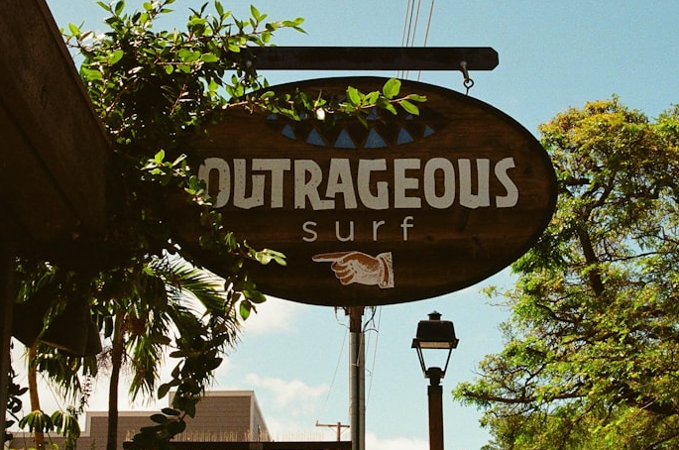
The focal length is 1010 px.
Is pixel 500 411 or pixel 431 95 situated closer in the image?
pixel 431 95

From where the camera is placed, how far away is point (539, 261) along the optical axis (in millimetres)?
18989

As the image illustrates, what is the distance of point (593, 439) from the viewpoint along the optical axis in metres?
18.9

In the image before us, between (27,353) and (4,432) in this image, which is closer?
(4,432)

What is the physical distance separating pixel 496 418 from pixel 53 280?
17.3 metres

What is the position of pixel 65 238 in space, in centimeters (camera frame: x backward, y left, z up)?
(-314, 85, -4)

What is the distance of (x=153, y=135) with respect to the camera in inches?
130

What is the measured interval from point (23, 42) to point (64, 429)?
7.28 metres

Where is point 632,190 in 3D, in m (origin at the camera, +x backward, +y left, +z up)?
(-19.35, -5.65, 0.66)

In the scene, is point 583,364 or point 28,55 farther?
point 583,364

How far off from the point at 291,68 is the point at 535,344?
620 inches

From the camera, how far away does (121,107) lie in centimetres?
334

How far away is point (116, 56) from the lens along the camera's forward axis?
10.8 feet

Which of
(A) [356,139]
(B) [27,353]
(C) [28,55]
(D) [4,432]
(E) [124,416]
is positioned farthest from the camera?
(E) [124,416]

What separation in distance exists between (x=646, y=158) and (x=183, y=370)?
56.2 feet

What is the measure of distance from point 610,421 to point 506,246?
52.5 feet

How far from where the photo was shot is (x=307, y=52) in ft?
12.6

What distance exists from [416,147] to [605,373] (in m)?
14.4

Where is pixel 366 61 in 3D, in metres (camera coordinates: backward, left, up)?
(-3.88, -0.10, 0.63)

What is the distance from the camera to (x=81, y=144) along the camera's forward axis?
2.78 m

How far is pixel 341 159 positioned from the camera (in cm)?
359

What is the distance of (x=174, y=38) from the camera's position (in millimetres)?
3425

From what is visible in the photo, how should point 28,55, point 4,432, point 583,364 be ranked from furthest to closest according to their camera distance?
point 583,364
point 4,432
point 28,55
